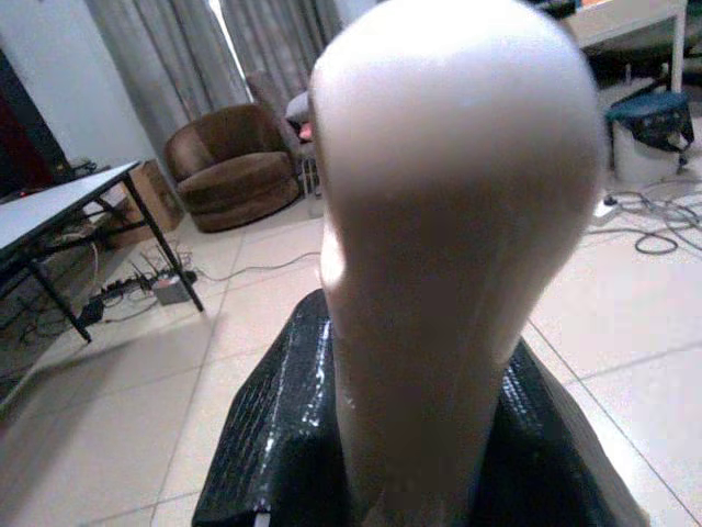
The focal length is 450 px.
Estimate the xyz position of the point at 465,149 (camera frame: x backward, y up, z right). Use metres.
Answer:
(-0.055, 0.014, 0.014)

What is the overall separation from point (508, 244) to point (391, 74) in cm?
2.7

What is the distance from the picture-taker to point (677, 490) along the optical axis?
0.824 metres

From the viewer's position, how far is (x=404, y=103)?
0.182ft

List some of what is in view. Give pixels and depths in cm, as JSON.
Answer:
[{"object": "pale broom handle", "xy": [439, 219], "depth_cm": 5.7}]

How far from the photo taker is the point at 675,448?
0.881 m

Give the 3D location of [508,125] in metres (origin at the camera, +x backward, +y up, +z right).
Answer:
(-0.056, 0.017, 0.019)

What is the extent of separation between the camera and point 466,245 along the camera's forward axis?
5.9 cm

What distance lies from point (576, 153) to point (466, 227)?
18mm

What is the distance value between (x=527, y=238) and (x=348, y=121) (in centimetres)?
2.9

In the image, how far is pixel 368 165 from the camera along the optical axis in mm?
58

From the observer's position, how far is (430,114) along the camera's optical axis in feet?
0.181

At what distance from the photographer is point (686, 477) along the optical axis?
837 mm

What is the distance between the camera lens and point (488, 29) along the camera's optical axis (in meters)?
0.057
